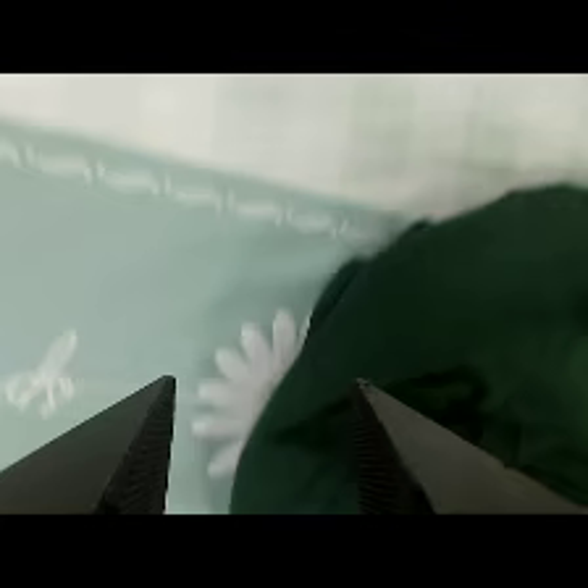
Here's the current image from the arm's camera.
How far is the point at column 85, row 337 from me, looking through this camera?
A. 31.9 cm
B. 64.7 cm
A
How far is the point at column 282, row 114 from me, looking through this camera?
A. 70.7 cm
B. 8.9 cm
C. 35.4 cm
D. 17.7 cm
C
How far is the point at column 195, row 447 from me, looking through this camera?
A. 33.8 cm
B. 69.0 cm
A
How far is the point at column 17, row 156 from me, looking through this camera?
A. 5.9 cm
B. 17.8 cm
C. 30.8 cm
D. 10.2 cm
C
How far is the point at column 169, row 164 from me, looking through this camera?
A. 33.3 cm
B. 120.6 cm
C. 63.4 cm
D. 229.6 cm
A
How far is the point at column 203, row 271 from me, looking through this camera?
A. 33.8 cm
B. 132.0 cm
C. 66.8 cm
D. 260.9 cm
A
